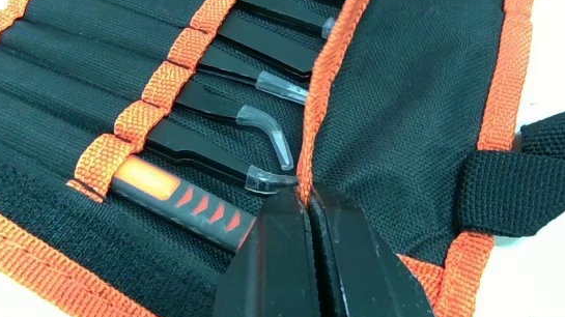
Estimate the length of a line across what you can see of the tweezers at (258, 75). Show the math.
True span ≈ 3.4 cm
Edge pixels: (202, 57), (306, 91)
Apparent span = √((306 − 202)² + (91 − 57)²) = 109 px
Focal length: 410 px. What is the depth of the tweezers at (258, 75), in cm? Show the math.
Depth = focal length × true span / apparent span = 410 × 3.4 / 109 = 12.8 cm
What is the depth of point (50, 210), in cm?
9.9
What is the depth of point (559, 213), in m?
0.100
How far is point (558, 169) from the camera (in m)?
0.101
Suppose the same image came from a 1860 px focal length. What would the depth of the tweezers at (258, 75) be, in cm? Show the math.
Depth = focal length × true span / apparent span = 1860 × 3.4 / 109 = 58.0 cm
